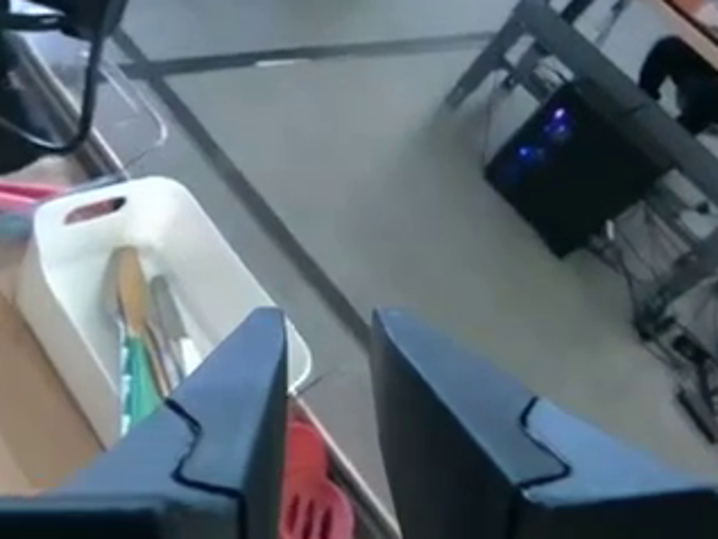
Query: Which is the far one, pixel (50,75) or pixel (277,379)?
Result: Comparing pixel (50,75) with pixel (277,379), the object at greater depth is pixel (50,75).
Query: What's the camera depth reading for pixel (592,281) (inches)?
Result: From the lens, pixel (592,281) is about 115.1 inches away.
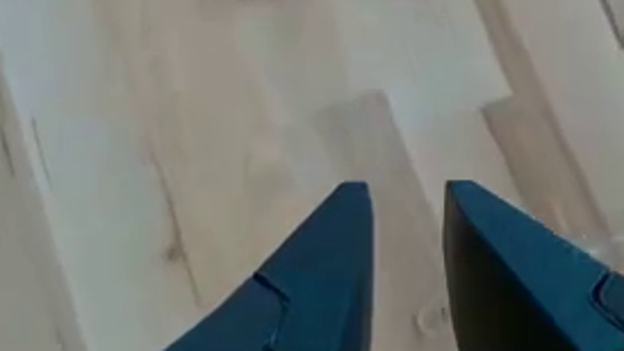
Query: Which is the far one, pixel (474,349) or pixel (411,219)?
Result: Comparing pixel (474,349) with pixel (411,219), the object at greater depth is pixel (411,219).
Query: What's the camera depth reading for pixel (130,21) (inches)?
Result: From the lens, pixel (130,21) is about 11.1 inches away.
